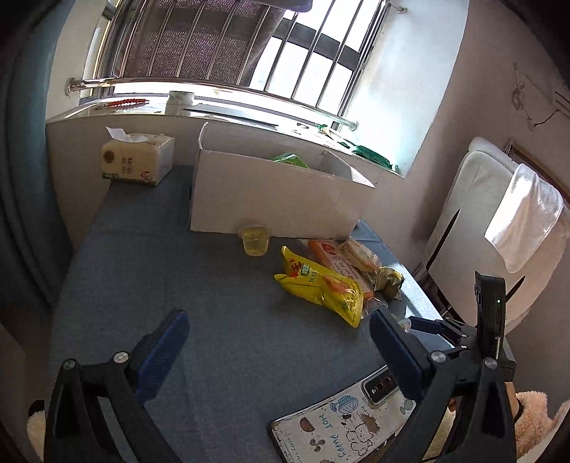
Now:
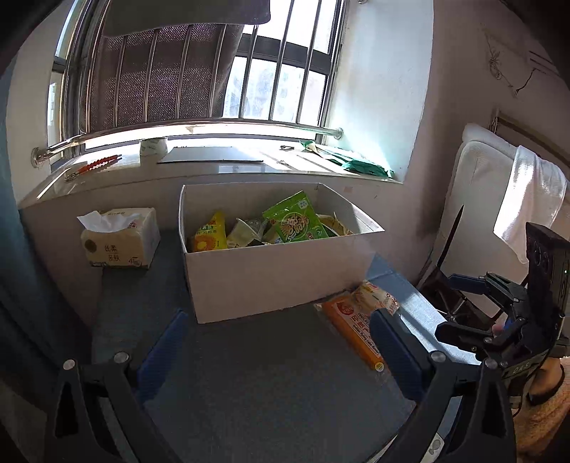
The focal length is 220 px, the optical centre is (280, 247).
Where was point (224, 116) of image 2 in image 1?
[251, 87]
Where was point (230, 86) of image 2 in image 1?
[261, 62]
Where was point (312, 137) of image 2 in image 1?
[328, 124]
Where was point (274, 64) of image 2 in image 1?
[306, 51]
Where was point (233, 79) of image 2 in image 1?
[266, 56]
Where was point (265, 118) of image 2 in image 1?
[288, 96]
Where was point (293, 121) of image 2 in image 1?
[313, 105]
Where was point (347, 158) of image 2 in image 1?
[356, 144]
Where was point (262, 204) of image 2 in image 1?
[270, 155]
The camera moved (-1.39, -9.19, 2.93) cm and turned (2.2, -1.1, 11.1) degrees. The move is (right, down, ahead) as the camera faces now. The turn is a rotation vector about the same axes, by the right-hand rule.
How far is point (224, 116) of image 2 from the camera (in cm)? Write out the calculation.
In image 1: (251, 87)
Lens distortion: too large to triangulate
Depth by eye ≈ 74.3 cm
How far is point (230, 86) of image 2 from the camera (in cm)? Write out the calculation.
In image 1: (261, 62)
Lens distortion: too large to triangulate
Depth by eye ≈ 67.2 cm
